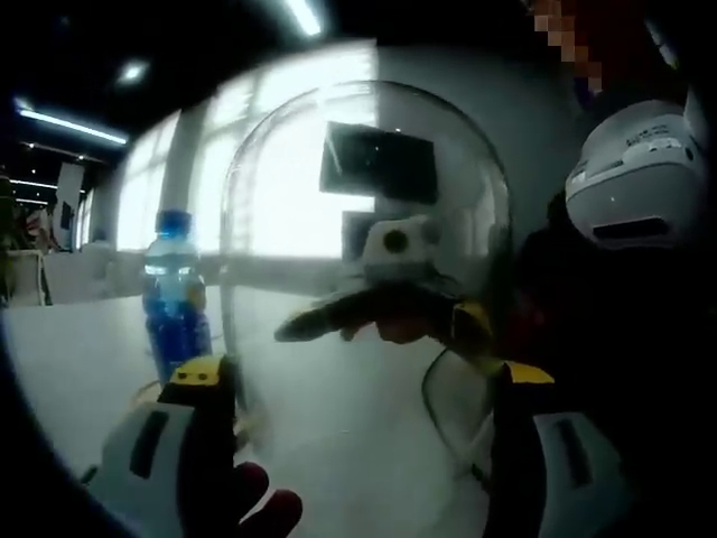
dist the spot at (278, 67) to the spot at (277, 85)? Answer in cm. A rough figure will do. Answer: 28 cm
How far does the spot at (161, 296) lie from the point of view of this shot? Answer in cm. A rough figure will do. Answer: 15 cm
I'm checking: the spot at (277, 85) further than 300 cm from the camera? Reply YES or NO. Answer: NO
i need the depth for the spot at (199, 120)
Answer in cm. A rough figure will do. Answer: 176 cm
